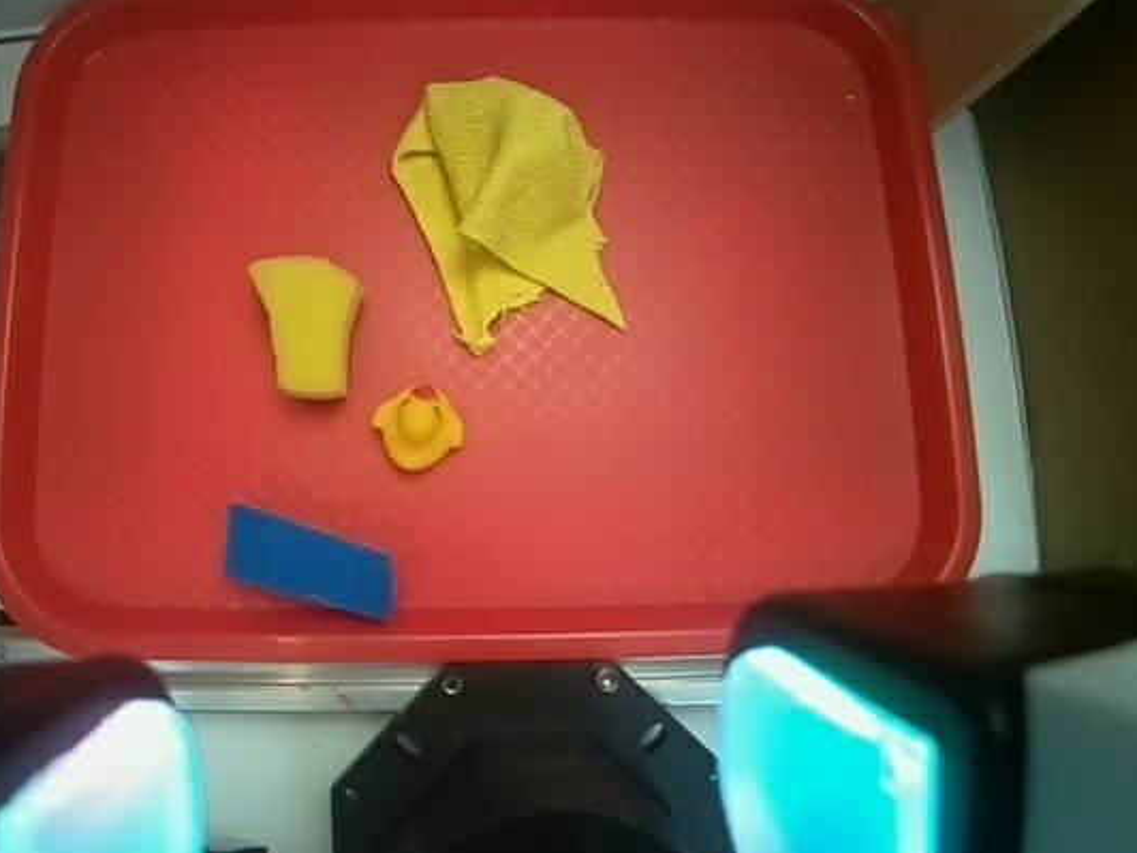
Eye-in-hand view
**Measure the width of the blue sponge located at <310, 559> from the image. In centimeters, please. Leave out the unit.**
2.6

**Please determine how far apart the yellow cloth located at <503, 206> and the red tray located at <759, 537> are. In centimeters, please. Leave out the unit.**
17.1

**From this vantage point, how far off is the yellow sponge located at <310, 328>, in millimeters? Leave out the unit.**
273

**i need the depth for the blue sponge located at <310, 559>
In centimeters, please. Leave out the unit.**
26.9

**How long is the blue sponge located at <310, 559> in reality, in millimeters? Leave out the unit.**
69

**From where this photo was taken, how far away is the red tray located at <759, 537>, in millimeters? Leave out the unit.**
291

